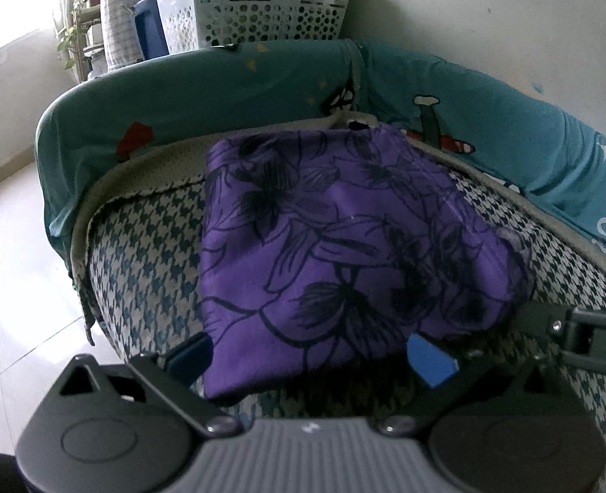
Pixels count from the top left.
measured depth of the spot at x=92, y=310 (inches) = 13.0
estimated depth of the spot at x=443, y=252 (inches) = 7.9
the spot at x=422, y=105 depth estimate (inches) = 18.7
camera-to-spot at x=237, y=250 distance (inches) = 8.2
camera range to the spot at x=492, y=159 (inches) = 16.3
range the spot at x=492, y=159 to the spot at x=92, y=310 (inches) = 25.5
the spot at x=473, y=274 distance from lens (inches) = 7.6
